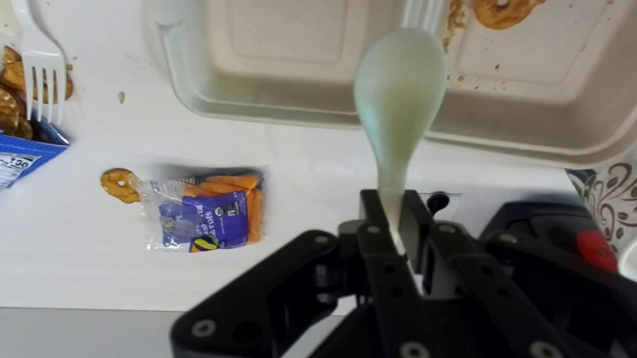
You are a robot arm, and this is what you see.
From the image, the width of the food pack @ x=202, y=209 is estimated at 0.07 m.
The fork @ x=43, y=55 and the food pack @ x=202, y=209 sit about 0.15 m from each other.
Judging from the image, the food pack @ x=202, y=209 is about 0.11 m long.
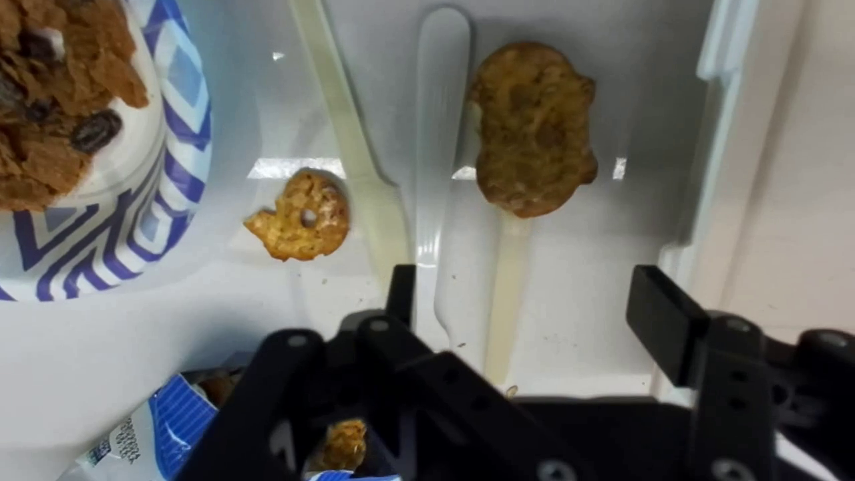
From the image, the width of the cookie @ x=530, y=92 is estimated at 0.04 m.
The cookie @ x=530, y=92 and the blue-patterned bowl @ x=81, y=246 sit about 0.17 m from each other.
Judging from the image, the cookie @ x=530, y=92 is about 0.06 m long.
